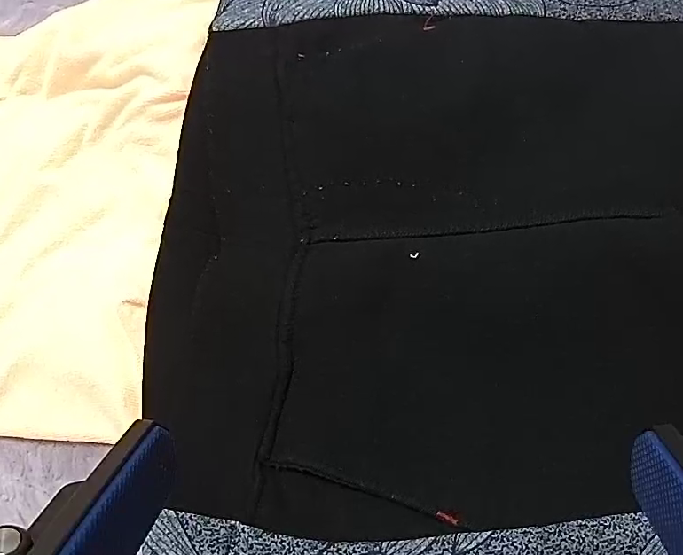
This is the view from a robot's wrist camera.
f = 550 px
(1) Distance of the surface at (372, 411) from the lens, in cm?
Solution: 21.3 cm
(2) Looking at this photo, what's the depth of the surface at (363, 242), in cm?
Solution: 24.3 cm
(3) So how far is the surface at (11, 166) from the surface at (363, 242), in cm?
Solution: 25.7 cm
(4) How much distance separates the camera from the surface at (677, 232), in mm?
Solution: 209 mm
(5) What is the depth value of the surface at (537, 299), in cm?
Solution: 21.5 cm
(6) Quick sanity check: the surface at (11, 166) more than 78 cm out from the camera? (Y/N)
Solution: N
